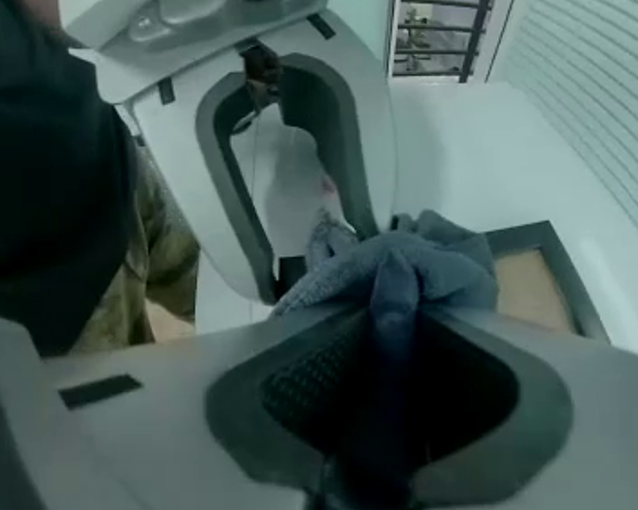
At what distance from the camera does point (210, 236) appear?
I'd say 10.4 cm.

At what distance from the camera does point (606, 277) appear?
I'd say 11.5 cm.

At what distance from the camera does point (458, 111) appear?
I'd say 19.0 cm.

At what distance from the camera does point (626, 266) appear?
I'd say 11.3 cm.

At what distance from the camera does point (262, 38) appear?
I'd say 9.0 cm.

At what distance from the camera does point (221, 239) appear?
I'd say 10.5 cm.

